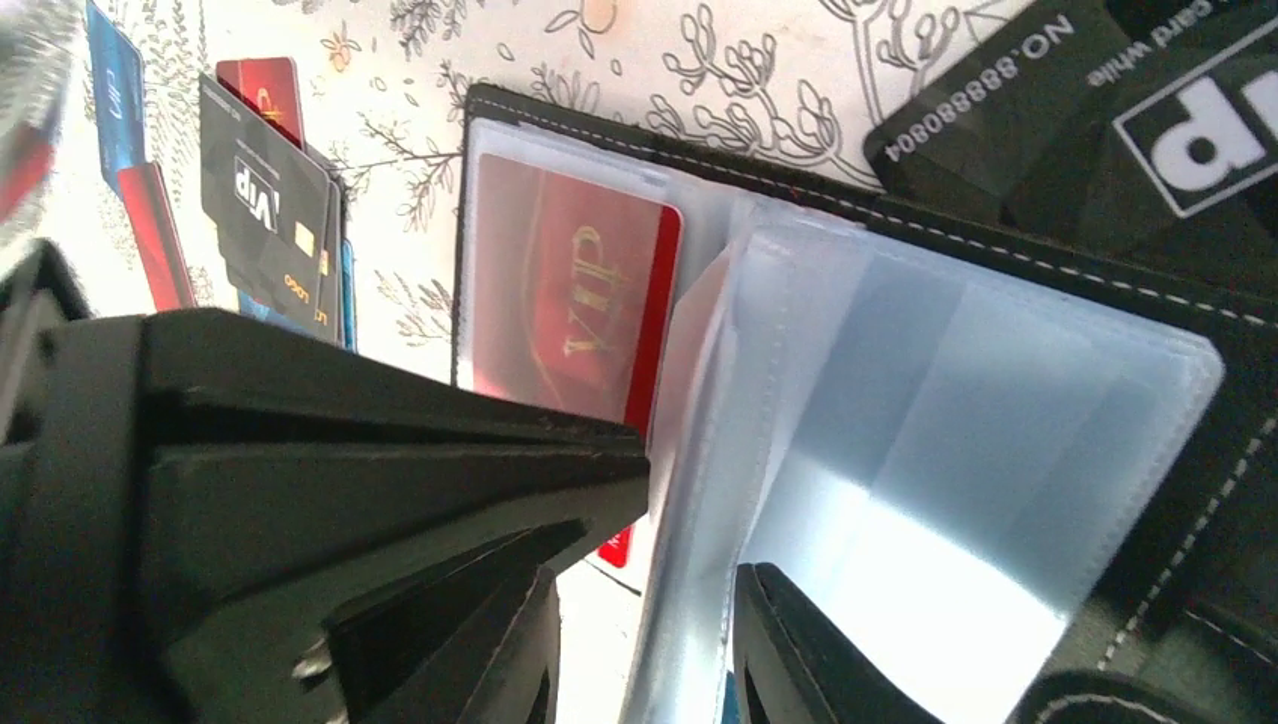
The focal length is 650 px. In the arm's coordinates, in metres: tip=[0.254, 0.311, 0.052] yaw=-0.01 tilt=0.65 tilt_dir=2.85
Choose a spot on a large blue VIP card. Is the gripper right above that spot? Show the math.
Large blue VIP card: at (113, 53)
Where the gripper would land: (780, 494)
Error right in the image: about -0.314 m
Error up in the image: about 0.118 m
Image right, in the arm's axes = (cos(yaw), sin(yaw)) = (cos(-0.01), sin(-0.01)) = (1.000, -0.010)
Image up, in the arm's axes = (-sin(yaw), cos(yaw)) = (0.010, 1.000)
Move = error right * image right + error up * image up = -0.314 * (1.000, -0.010) + 0.118 * (0.010, 1.000) = (-0.313, 0.121) m
New position = tip + move = (0.254, 0.311) + (-0.313, 0.121) = (-0.059, 0.432) m
Length of the move = sqrt((-0.313)^2 + 0.121^2) = 0.336 m
Lined up (within 0.02 m)? 0.336 >= 0.02, so no
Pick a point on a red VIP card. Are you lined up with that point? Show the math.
Red VIP card: at (574, 242)
Where the gripper would land: (780, 494)
Error right in the image: about -0.047 m
Error up in the image: about 0.048 m
Image right, in the arm's axes = (cos(yaw), sin(yaw)) = (cos(-0.01), sin(-0.01)) = (1.000, -0.010)
Image up, in the arm's axes = (-sin(yaw), cos(yaw)) = (0.010, 1.000)
Move = error right * image right + error up * image up = -0.047 * (1.000, -0.010) + 0.048 * (0.010, 1.000) = (-0.047, 0.048) m
New position = tip + move = (0.254, 0.311) + (-0.047, 0.048) = (0.207, 0.359) m
Length of the move = sqrt((-0.047)^2 + 0.048^2) = 0.067 m
Lined up (within 0.02 m)? 0.067 >= 0.02, so no
